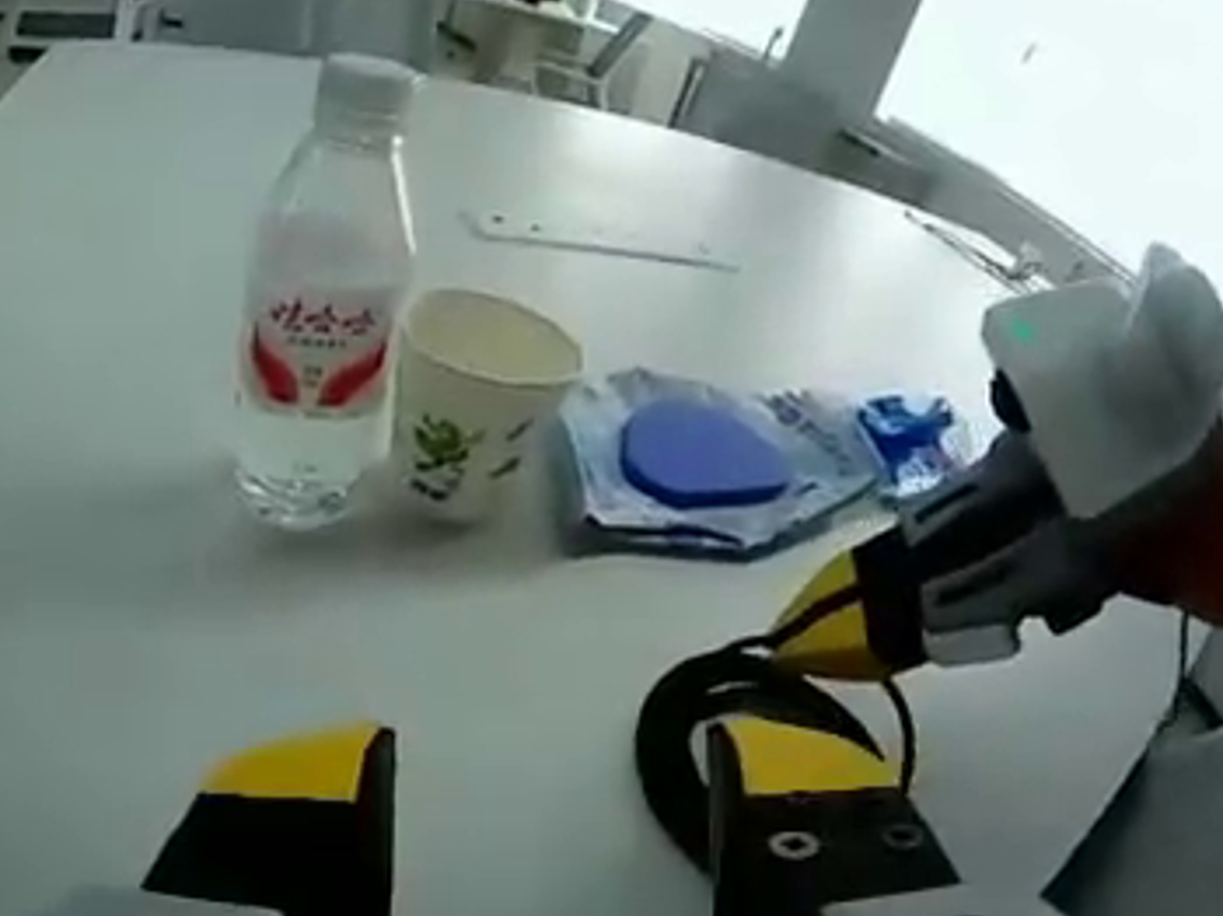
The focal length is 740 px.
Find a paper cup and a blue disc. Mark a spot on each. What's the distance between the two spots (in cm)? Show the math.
Paper cup: pixel (466, 410), depth ≈ 27.0 cm
Blue disc: pixel (690, 456), depth ≈ 38.6 cm
Offset across the image ≈ 10.7 cm
Depth offset = 38.6 − 27.0 = 11.6 cm
Total distance = √(offset across the image² + depth offset²) = √(10.7² + 11.6²) = 15.8 cm
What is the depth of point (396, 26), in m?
1.09
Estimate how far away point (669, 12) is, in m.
3.97
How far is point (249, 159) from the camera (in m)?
0.57
